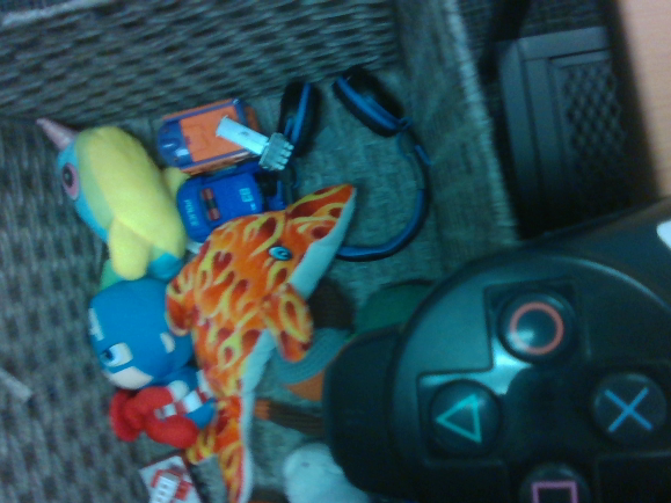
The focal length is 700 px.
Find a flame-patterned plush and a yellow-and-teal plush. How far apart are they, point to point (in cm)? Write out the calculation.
Flame-patterned plush: at (238, 296), depth ≈ 58.5 cm
Yellow-and-teal plush: at (122, 196), depth ≈ 59.9 cm
Difference across the image ≈ 13.1 cm
Depth difference = 59.9 - 58.5 = 1.4 cm
Total distance = √(difference across the image² + depth difference²) = √(13.1² + 1.4²) = 13.2 cm
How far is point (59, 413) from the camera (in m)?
0.580
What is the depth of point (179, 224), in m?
0.637
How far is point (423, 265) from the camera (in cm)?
62.2
